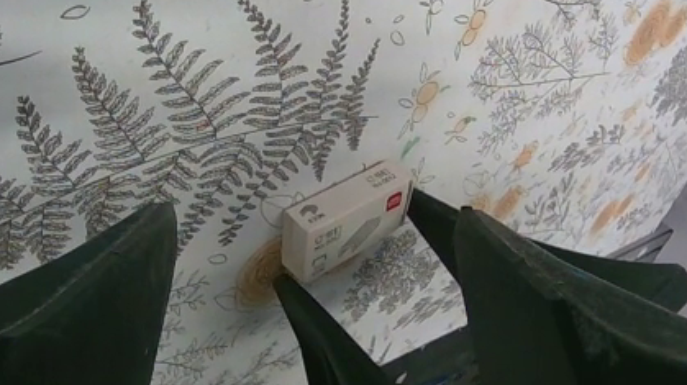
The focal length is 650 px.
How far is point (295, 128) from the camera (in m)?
0.229
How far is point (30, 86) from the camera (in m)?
0.155
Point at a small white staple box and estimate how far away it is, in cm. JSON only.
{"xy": [332, 226], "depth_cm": 24.9}
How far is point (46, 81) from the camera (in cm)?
15.7
